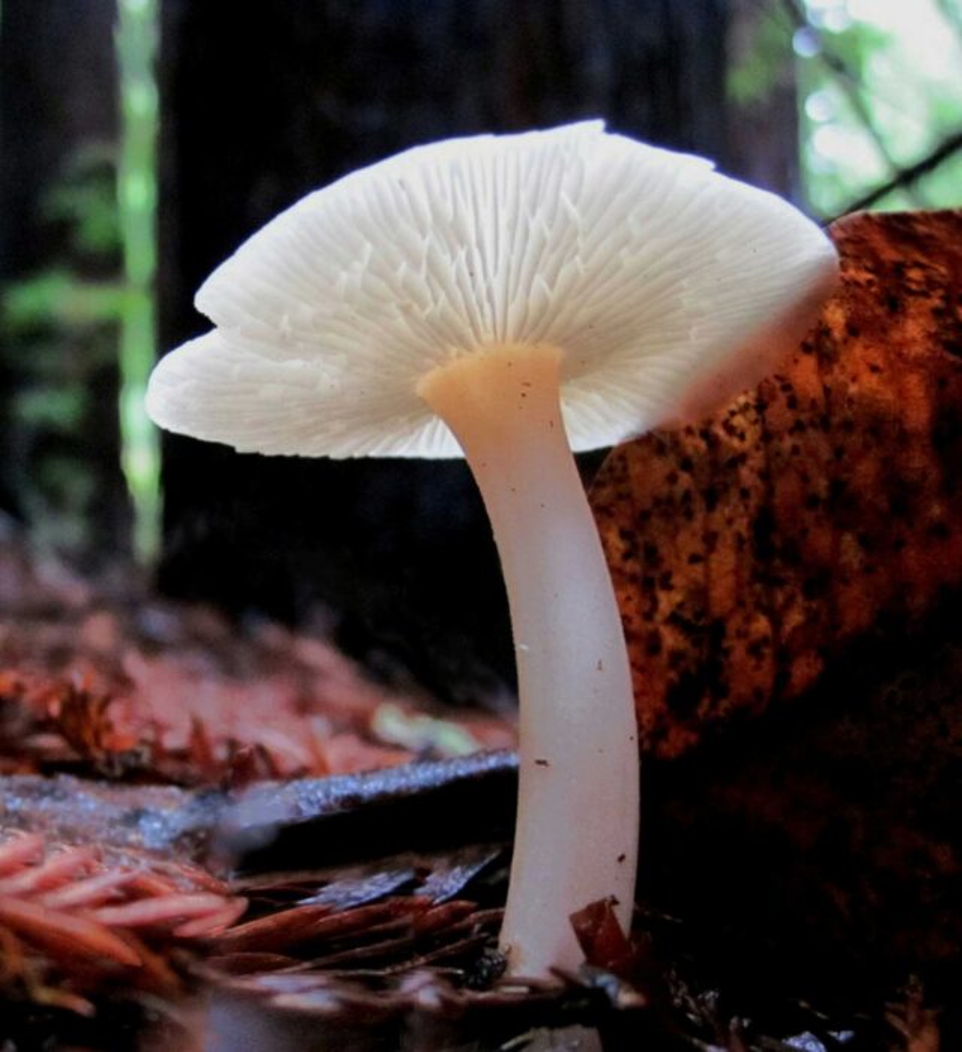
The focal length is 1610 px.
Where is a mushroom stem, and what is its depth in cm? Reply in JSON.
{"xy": [549, 652], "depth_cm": 14.0}
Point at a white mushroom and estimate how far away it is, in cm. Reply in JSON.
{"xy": [514, 386], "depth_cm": 14.7}
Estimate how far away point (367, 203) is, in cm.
12.5
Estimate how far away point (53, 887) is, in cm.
11.8
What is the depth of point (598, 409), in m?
0.169
